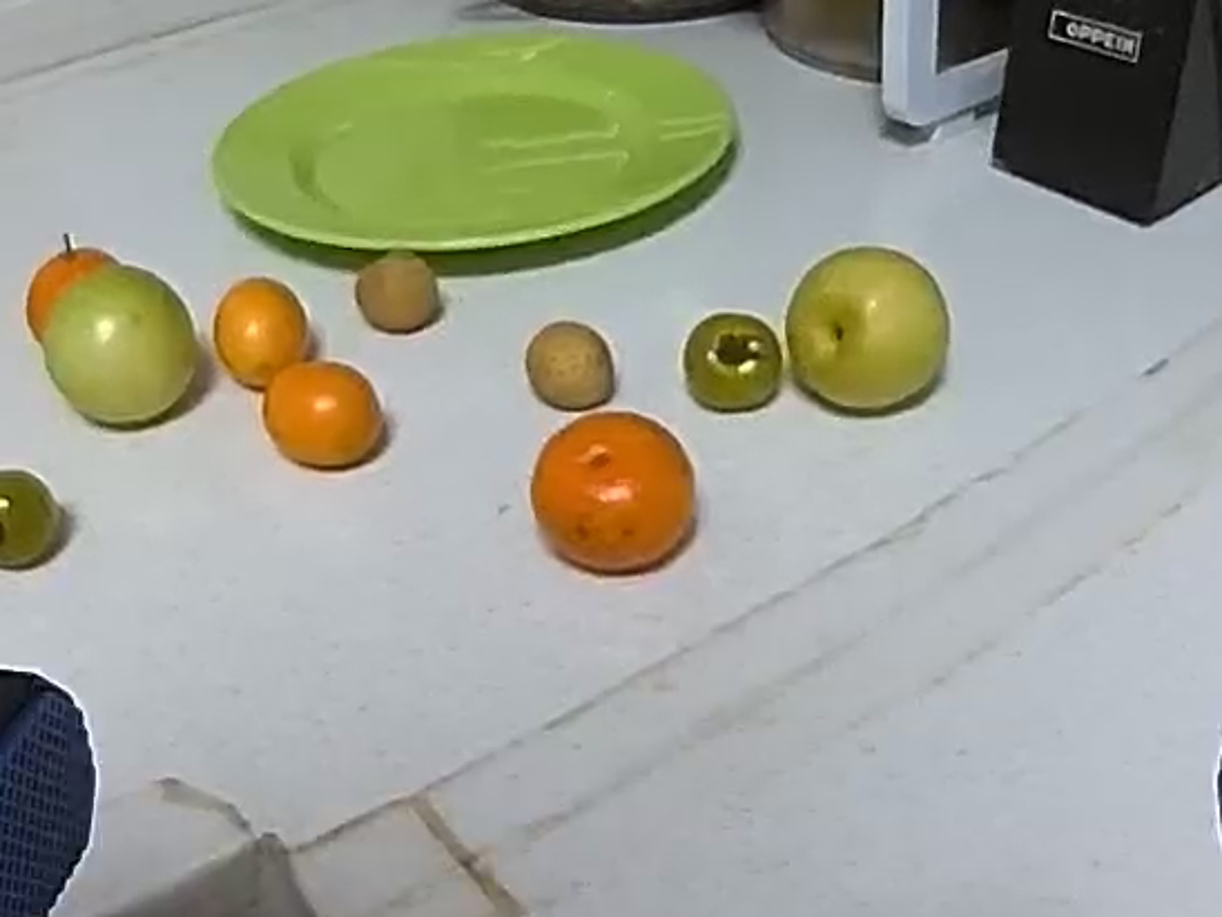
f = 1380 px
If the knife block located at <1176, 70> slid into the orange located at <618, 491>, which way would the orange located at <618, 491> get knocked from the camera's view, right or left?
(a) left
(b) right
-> a
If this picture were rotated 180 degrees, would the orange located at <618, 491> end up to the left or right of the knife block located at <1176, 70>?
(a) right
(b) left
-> a
